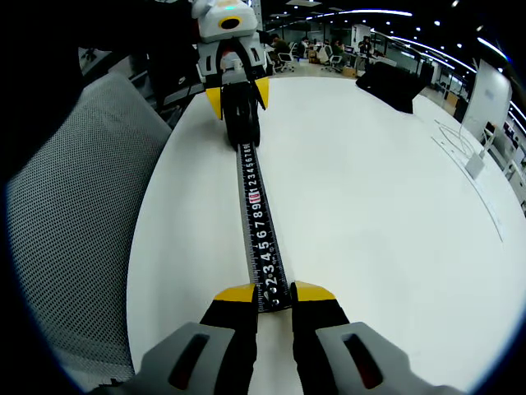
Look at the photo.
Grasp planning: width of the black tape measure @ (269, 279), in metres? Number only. 0.024
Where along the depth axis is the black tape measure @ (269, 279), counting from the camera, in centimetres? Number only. 12.1
